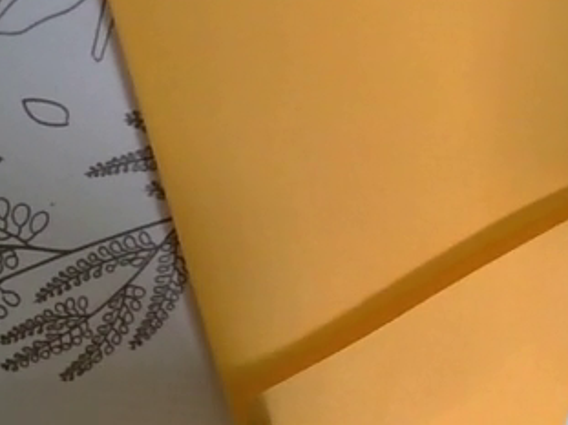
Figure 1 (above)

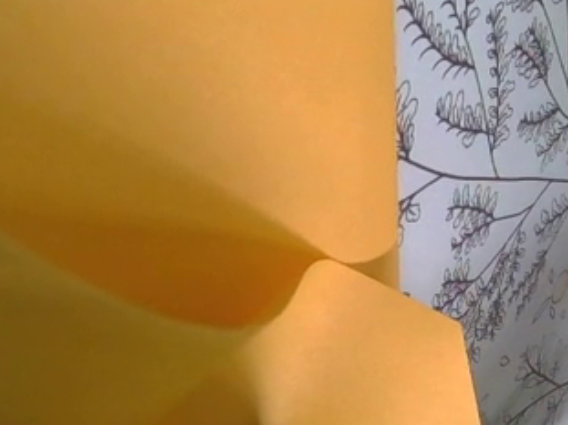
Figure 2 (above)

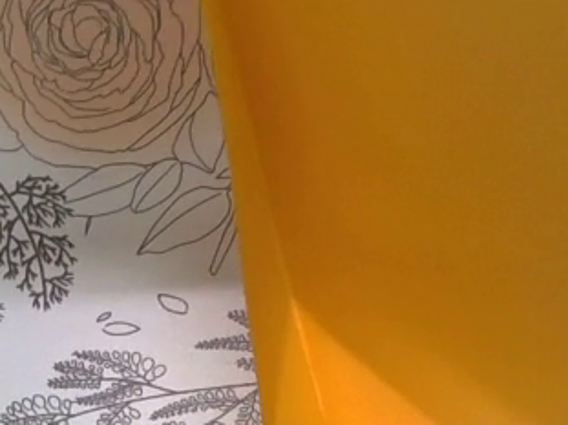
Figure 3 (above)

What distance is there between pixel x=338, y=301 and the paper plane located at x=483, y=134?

~36 mm

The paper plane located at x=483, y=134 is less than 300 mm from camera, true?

yes

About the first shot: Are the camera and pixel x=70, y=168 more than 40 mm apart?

yes

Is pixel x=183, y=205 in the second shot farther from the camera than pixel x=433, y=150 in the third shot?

no

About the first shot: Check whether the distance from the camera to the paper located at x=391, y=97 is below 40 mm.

no

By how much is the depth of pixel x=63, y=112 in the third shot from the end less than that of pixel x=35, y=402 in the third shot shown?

42 mm

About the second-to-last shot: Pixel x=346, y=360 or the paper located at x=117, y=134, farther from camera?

pixel x=346, y=360

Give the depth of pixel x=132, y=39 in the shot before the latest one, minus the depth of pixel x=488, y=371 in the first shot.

-58 mm

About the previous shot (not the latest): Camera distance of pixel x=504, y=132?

~130 mm

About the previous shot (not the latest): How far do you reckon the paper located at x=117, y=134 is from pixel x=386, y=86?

~41 mm

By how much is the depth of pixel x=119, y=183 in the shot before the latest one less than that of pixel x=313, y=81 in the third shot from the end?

29 mm

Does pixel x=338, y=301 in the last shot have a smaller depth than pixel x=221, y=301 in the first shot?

no

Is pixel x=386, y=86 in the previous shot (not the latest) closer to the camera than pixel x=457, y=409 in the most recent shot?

yes

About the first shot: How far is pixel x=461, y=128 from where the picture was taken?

~110 mm

